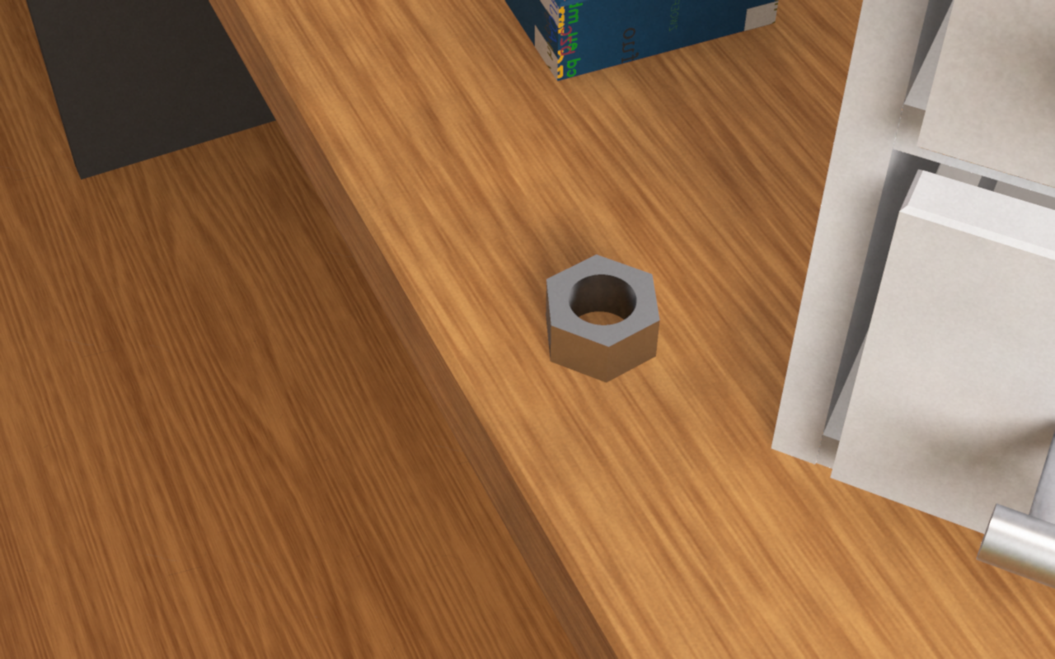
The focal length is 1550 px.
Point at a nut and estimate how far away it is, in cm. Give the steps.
Position in the image: (602, 295)
Endpoints: (596, 254), (609, 381)
Size in pixels = √((609 − 596)² + (381 − 254)²) = 128 px
Real size ≈ 3.2 cm
Distance from the camera = focal length × real size ÷ size in pixels = 1550 × 3.2 ÷ 128 = 38.8 cm
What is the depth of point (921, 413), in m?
0.309
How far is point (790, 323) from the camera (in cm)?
38.2
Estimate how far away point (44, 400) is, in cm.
115.5
